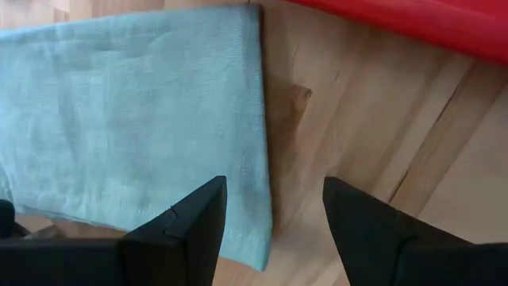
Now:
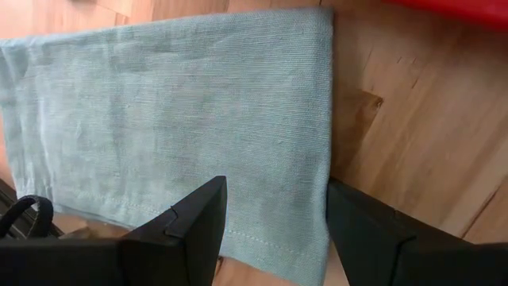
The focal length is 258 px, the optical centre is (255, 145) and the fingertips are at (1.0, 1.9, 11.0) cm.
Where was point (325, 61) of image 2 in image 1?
[254, 57]
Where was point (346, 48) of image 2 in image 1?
[274, 42]
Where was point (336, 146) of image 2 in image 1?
[271, 135]
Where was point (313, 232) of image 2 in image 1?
[257, 217]
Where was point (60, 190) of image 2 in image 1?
[20, 191]
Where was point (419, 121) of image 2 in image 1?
[341, 110]
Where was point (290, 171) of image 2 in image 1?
[232, 161]
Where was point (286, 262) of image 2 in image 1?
[235, 245]
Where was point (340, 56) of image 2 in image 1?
[269, 51]
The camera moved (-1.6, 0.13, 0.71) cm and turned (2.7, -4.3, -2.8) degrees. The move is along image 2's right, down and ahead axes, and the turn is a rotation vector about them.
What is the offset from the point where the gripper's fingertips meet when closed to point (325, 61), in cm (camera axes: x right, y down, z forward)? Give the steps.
Same point in image 1: (254, 57)
Lens distortion: small
Corrected for the turn = (254, 57) rotated by (-2.7, 4.3, 2.8) degrees = (277, 71)
Disparity in x = 277 - 325 = -48 px
Pixels from centre = 277 - 255 = 22 px
Depth = (focal length * move right - pixels from centre * move ahead) / disparity = (258 * (-1.6) - 22 * 0.71) / (-48) = (-412.8 - 15.62) / (-48) = -428.42 / (-48) = 8.9 cm
Right of the camera = (x - centre x) * depth / focal length = (325 - 255) * 8.9 / 258 = 2.4 cm
Down from the camera = (y - centre y) * depth / focal length = (61 - 145) * 8.9 / 258 = -2.9 cm
From the fingertips = (right, down, depth) - fingertips = (2.4, -2.9, 8.9) - (1.0, 1.9, 11.0) = (1.4, -4.8, -2.1) cm
Between the fingers? no
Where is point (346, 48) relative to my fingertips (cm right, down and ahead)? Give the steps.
Same point in image 1: (274, 42)
Lens distortion: small
Corrected for the turn = (274, 42) rotated by (-2.7, 4.3, 2.8) degrees = (298, 56)
Disparity in x = 298 - 346 = -48 px
Pixels from centre = 298 - 255 = 43 px
Depth = (focal length * move right - pixels from centre * move ahead) / disparity = (258 * (-1.6) - 43 * 0.71) / (-48) = (-412.8 - 30.53) / (-48) = -443.33 / (-48) = 9.2 cm
Right of the camera = (x - centre x) * depth / focal length = (346 - 255) * 9.2 / 258 = 3.2 cm
Down from the camera = (y - centre y) * depth / focal length = (48 - 145) * 9.2 / 258 = -3.5 cm
From the fingertips = (right, down, depth) - fingertips = (3.2, -3.5, 9.2) - (1.0, 1.9, 11.0) = (2.2, -5.4, -1.8) cm
Between the fingers? no
